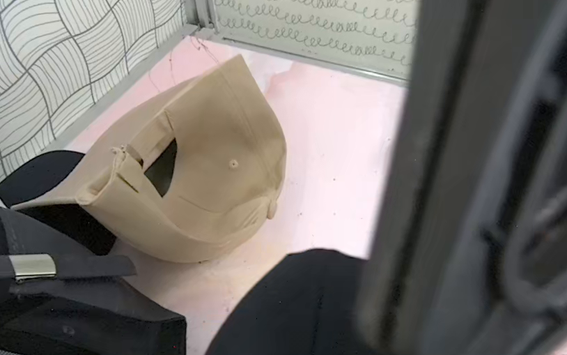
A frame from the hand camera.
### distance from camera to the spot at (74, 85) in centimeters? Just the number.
58.7

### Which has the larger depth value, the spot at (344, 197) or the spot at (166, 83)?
spot at (166, 83)

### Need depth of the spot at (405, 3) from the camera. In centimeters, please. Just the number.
62.2

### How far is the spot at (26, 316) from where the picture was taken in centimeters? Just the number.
34.9

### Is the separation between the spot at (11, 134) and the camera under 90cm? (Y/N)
Y

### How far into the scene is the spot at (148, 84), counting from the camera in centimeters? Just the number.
61.7

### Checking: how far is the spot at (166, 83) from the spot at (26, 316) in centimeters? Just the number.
33.9

